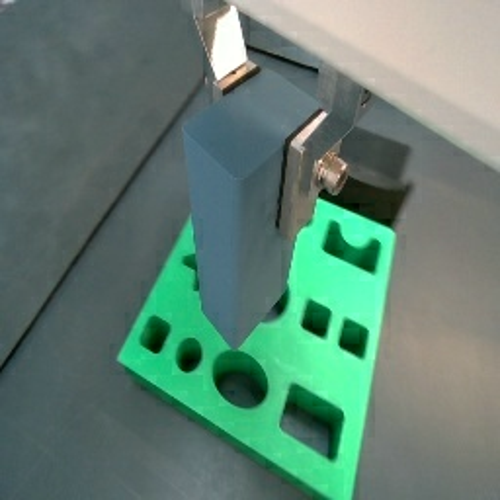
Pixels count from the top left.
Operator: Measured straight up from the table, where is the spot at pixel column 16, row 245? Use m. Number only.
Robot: 0.054
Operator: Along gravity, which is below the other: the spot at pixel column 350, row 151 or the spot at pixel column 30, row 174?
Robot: spot at pixel column 350, row 151
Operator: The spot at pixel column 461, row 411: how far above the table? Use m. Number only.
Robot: 0.000
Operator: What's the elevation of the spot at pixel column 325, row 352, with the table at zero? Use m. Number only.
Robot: 0.049
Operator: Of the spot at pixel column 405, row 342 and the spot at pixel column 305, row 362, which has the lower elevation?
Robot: spot at pixel column 405, row 342
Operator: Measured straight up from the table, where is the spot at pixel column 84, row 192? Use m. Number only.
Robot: 0.032
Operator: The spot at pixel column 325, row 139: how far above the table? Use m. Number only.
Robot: 0.260
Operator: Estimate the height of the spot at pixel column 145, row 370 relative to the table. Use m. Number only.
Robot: 0.049
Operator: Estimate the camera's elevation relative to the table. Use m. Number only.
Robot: 0.336
